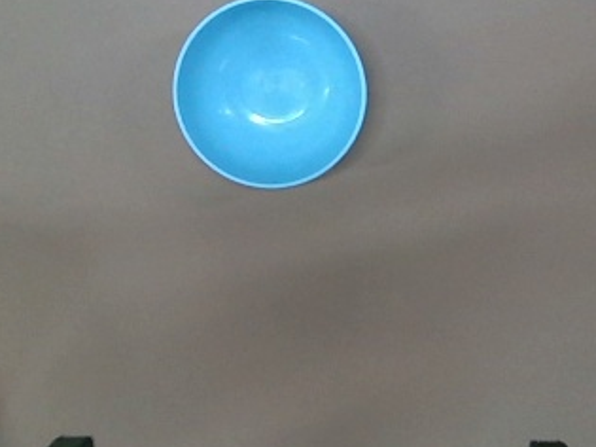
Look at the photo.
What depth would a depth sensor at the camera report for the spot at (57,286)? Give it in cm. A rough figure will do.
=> 62 cm, roughly.
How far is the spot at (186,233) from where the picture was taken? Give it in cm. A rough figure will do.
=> Approximately 60 cm.
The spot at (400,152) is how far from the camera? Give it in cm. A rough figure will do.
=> Approximately 57 cm.
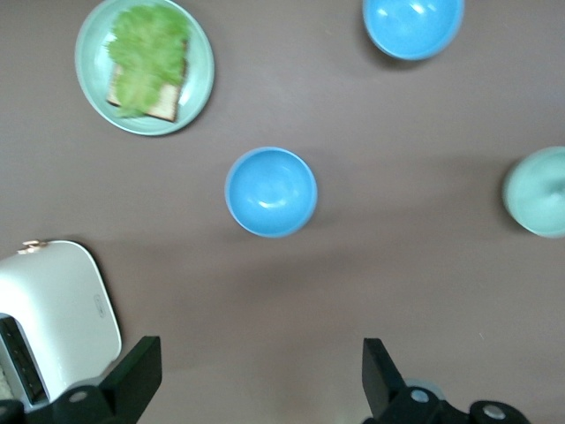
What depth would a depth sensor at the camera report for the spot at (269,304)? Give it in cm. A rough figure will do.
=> 61 cm, roughly.
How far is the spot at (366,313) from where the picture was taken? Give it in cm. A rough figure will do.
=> Approximately 61 cm.
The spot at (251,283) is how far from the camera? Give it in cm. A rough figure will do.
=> Approximately 60 cm.
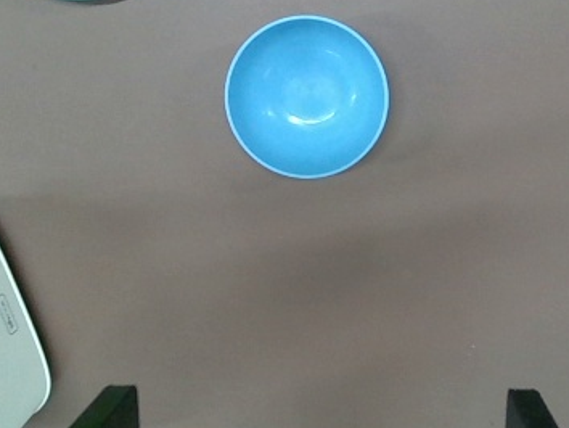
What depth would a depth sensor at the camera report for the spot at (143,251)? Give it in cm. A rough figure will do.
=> 63 cm, roughly.
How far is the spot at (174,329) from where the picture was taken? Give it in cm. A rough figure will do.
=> Approximately 65 cm.
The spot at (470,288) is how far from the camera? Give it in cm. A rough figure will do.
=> Approximately 60 cm.
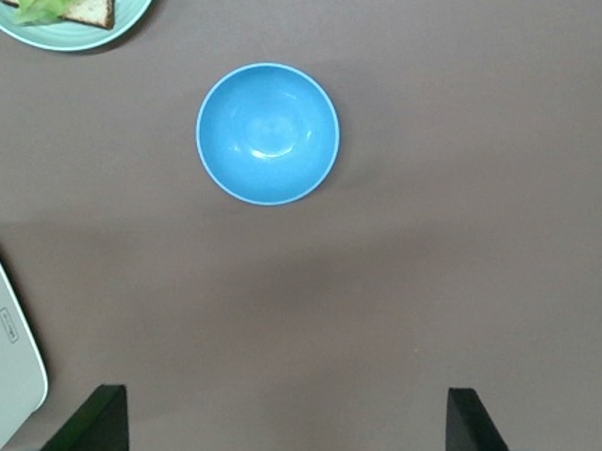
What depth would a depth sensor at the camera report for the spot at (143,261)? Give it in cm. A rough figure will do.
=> 61 cm, roughly.
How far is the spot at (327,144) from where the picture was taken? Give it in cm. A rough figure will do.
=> Approximately 53 cm.
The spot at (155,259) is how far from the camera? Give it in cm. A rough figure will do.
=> Approximately 61 cm.
